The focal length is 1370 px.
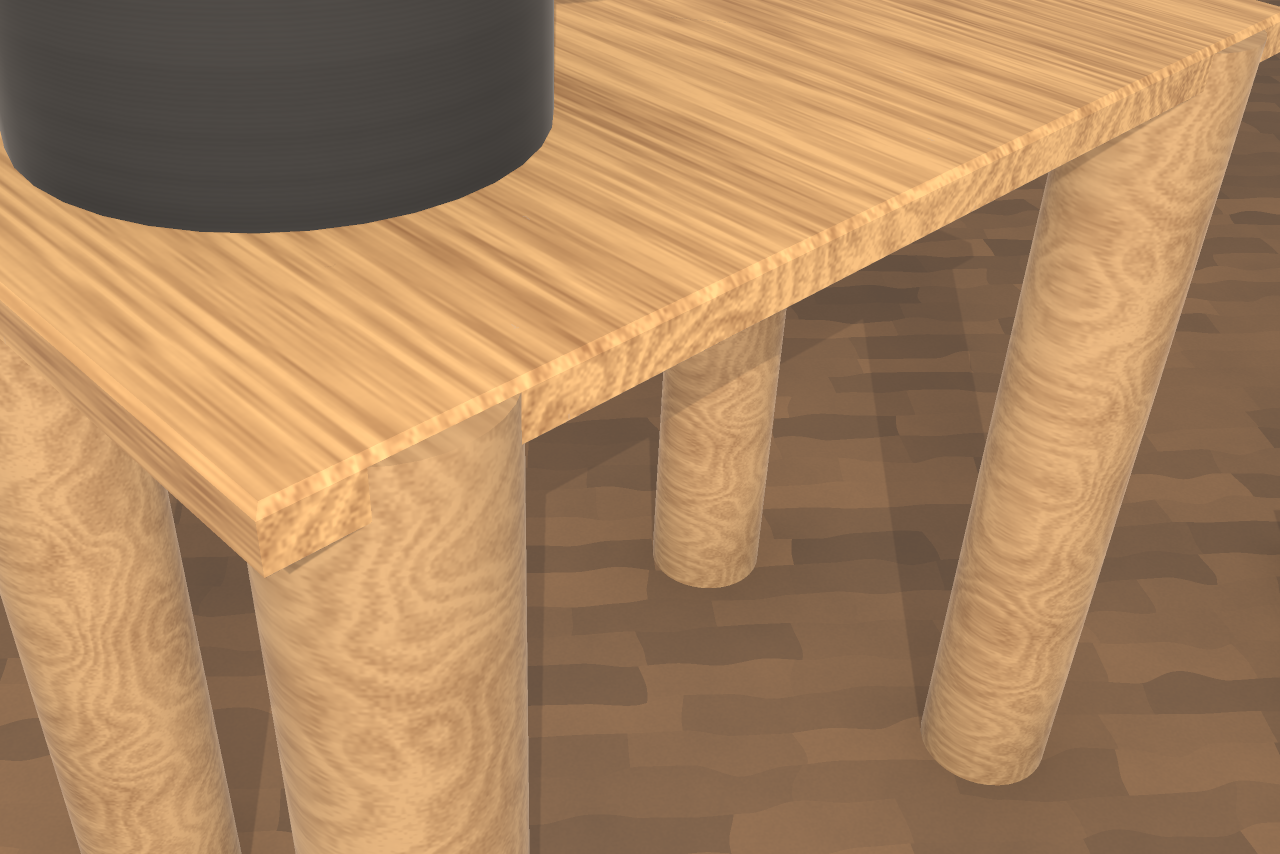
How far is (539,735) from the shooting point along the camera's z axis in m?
0.312

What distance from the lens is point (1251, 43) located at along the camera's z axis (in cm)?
21.2

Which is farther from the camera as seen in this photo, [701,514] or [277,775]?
[701,514]

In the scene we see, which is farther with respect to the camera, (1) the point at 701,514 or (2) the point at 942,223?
(1) the point at 701,514

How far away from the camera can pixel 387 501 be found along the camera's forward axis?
0.390ft

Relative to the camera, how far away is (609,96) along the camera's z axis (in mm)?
182

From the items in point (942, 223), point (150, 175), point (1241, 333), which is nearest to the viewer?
point (150, 175)

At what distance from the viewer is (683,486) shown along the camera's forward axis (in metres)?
0.338

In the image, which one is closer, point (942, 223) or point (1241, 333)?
point (942, 223)

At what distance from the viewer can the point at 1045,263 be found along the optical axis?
0.239 m

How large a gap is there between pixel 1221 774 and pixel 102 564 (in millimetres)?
243

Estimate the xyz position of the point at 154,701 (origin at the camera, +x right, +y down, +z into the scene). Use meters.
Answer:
(-0.081, 0.046, 0.227)

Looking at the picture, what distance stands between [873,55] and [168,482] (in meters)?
0.123

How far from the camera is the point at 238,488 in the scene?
4.41 inches

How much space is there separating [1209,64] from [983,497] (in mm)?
96

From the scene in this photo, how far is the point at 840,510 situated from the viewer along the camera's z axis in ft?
1.255

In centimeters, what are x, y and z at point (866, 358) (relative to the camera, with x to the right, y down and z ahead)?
(7.4, -2.2, 44.8)

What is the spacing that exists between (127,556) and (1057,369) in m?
0.160

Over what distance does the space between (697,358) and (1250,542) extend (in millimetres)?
174

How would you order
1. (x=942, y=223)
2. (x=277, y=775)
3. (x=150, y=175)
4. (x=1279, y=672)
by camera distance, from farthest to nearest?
(x=1279, y=672) > (x=277, y=775) > (x=942, y=223) > (x=150, y=175)

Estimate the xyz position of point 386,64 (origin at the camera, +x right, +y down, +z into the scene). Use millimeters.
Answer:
(-26, -37, 141)

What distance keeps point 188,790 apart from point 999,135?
17.5 cm

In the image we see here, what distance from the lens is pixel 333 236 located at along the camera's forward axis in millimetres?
147
